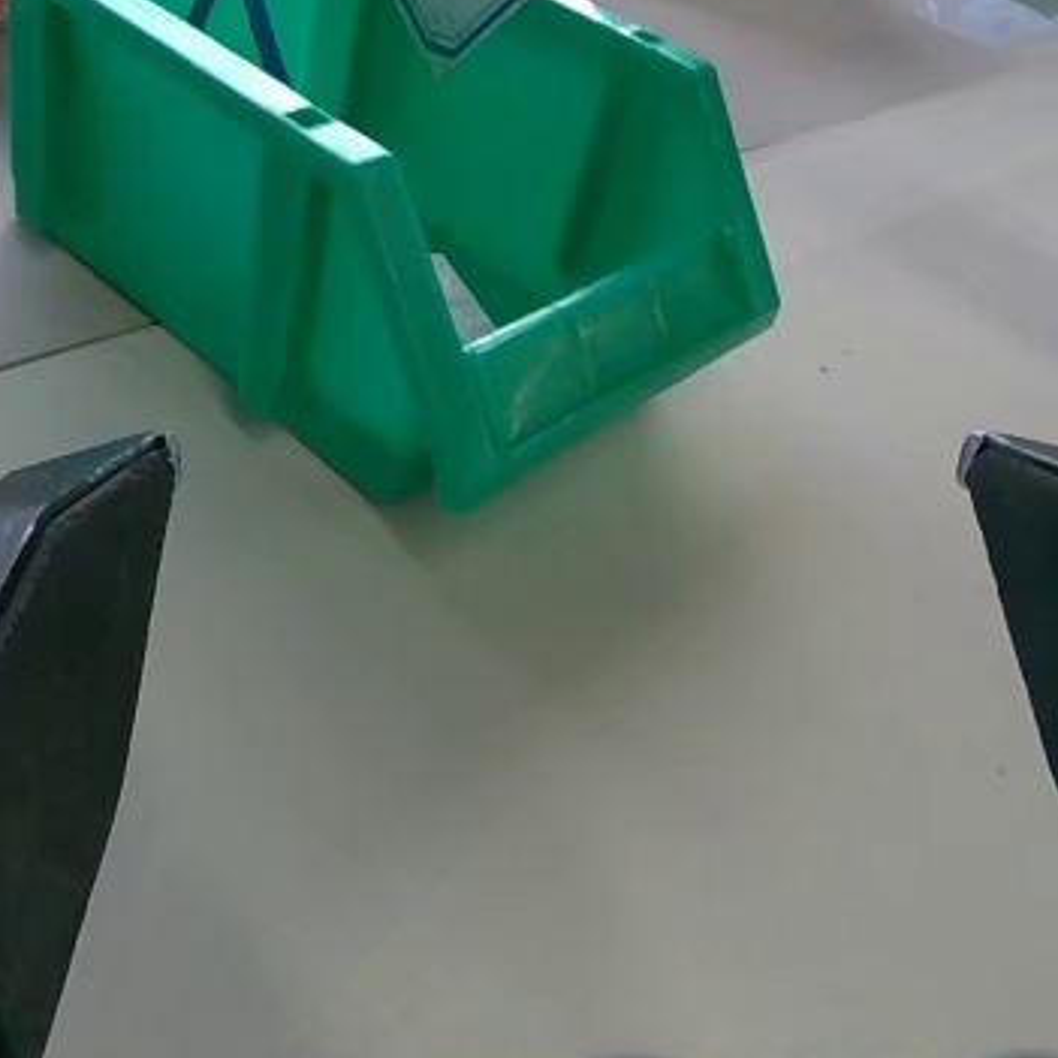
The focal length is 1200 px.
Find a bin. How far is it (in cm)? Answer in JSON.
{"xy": [390, 212], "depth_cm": 21.9}
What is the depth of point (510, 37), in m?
0.301
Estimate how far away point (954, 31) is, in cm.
62.7
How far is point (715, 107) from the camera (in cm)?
27.4
